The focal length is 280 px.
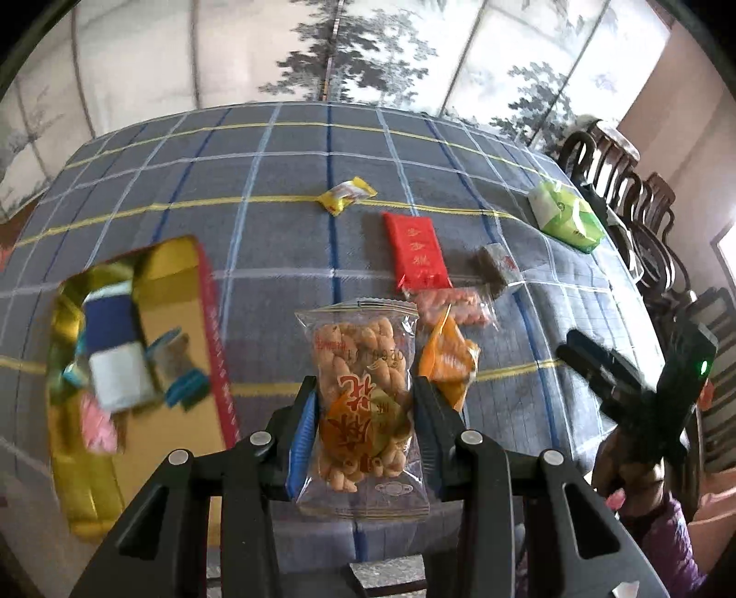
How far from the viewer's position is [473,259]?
0.318 m

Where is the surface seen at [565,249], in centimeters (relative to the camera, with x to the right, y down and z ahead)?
(32.1, -10.2, 36.8)

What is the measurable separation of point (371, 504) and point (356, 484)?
0.039ft

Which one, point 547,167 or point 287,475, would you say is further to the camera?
point 547,167

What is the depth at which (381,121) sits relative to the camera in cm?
46.2

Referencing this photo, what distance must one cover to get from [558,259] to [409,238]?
24.9cm

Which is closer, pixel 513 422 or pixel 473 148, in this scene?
pixel 513 422

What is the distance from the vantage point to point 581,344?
0.755 ft

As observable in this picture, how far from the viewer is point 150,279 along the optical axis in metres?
0.222

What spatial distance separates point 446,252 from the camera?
0.314 meters

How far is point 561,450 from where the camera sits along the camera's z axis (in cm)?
21.9

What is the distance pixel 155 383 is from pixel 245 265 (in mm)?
140

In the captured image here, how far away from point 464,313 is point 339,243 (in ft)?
0.475

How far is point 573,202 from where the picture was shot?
0.354m

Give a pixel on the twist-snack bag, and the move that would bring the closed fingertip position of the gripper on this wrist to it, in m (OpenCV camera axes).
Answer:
(361, 404), offset (-0.002, 0.000, -0.028)

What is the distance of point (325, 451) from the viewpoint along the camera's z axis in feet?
0.332

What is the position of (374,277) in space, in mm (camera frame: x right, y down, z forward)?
(7, -34, 276)

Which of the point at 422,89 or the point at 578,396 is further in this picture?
the point at 422,89
